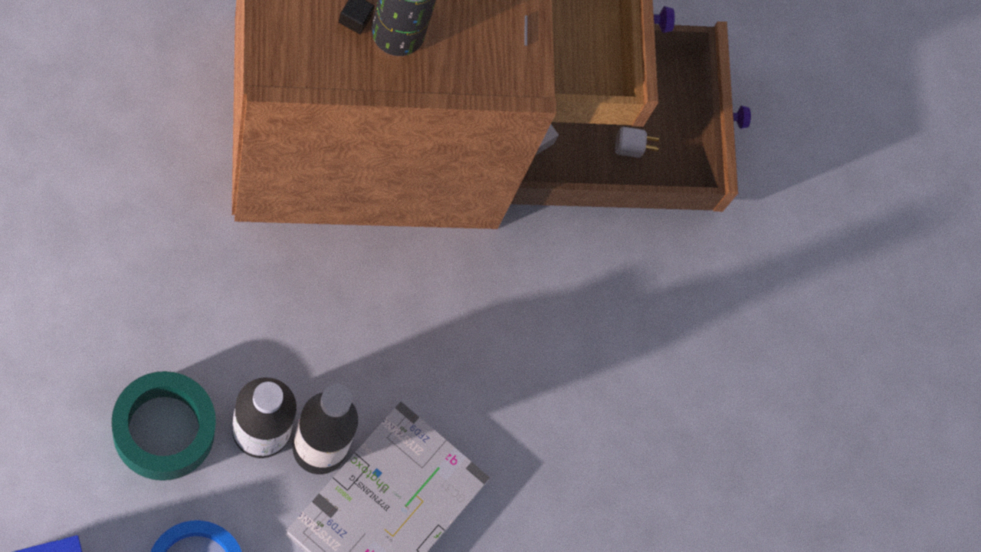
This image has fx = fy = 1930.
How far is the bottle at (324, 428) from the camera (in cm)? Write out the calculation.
Actual size ≈ 5.7 cm
Edges: (299, 418), (351, 439)
Apparent size = √((351 - 299)² + (439 - 418)²) = 56 px
Depth = focal length · actual size / apparent size = 1930 · 5.7 / 56 = 196.4 cm
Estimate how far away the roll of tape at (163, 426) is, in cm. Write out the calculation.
Actual size ≈ 11.7 cm
Edges: (163, 371), (163, 480)
Apparent size = 480 - 371 = 109 px
Depth = focal length · actual size / apparent size = 1930 · 11.7 / 109 = 207.2 cm
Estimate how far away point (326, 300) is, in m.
2.177
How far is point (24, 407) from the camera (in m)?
2.087
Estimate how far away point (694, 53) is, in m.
2.322
